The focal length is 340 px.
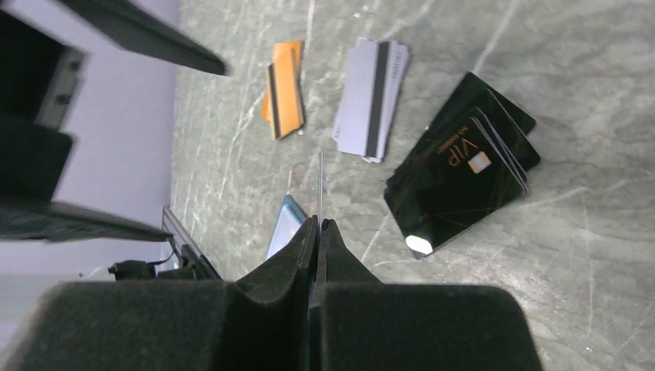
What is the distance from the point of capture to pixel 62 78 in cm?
18.0

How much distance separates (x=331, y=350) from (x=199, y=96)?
636 millimetres

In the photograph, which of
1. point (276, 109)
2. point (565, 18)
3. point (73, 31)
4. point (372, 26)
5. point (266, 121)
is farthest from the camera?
point (73, 31)

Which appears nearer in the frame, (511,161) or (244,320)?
(244,320)

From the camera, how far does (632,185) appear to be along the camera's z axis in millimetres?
143

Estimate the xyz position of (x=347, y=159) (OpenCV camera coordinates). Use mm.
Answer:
(12, -21, 288)

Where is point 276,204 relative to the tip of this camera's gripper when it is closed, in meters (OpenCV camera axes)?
(-0.060, 0.005, 0.236)

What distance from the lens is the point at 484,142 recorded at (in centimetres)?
19.0

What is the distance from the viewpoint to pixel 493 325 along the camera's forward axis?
3.0 cm

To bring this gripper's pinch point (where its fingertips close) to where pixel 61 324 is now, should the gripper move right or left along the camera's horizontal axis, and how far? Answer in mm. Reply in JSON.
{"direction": "left", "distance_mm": 19}

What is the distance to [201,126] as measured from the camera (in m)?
0.592

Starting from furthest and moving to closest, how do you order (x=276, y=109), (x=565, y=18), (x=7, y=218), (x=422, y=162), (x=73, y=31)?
(x=73, y=31) > (x=276, y=109) > (x=422, y=162) > (x=565, y=18) > (x=7, y=218)

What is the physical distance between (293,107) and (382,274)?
188mm

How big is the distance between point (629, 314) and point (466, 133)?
11.4 cm

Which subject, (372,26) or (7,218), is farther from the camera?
(372,26)

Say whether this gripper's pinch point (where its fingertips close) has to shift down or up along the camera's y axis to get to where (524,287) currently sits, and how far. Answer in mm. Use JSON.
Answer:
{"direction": "down", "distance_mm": 37}

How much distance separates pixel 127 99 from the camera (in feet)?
2.306

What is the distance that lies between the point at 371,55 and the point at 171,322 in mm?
258

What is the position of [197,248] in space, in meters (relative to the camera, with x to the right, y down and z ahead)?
(-0.253, 0.120, 0.621)

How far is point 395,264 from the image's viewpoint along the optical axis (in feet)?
0.813

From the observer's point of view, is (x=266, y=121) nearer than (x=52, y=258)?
Yes

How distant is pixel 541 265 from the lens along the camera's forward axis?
171 millimetres

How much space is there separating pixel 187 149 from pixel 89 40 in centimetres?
27.6

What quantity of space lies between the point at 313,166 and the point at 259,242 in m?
0.149

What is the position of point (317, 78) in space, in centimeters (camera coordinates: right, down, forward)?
(-1.6, -10.1, 32.0)

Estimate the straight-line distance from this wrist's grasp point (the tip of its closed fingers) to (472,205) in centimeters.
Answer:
9.9

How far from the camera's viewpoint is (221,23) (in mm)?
511
